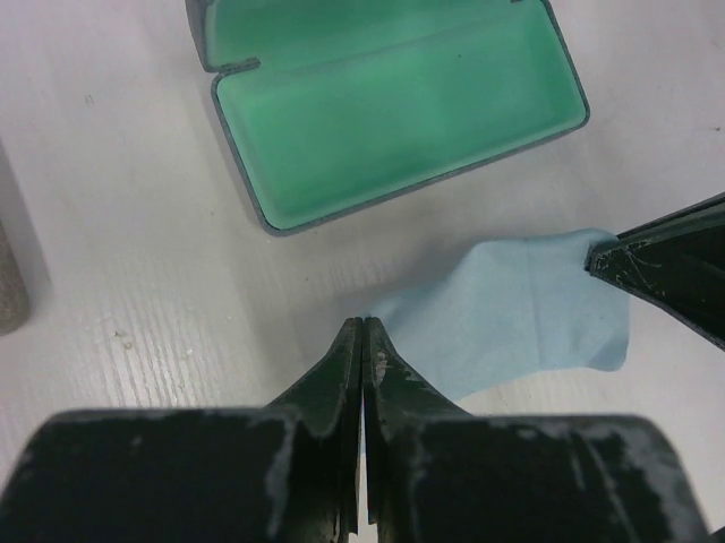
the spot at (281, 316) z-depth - 18.0cm
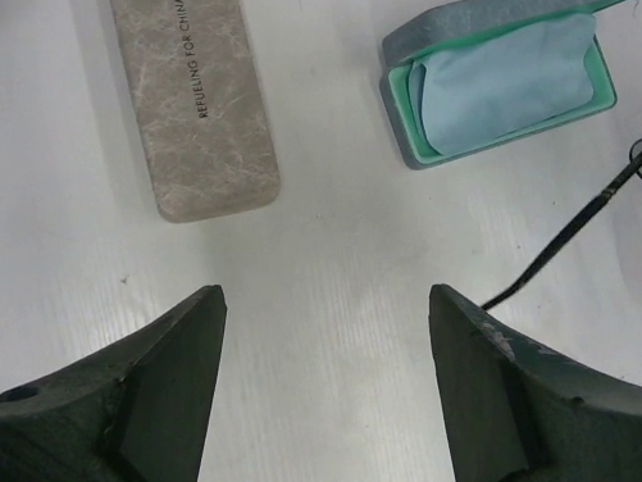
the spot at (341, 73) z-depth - 31.4cm
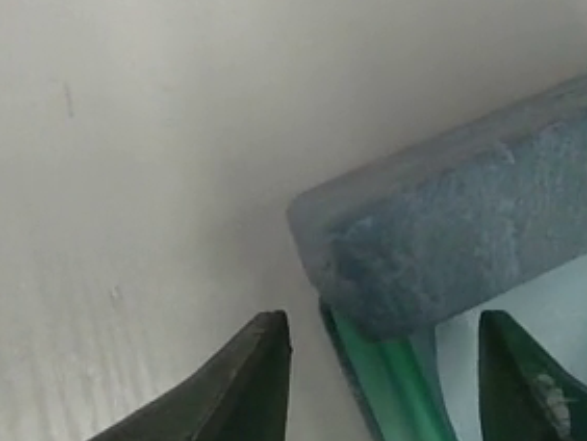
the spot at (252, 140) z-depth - 18.3cm
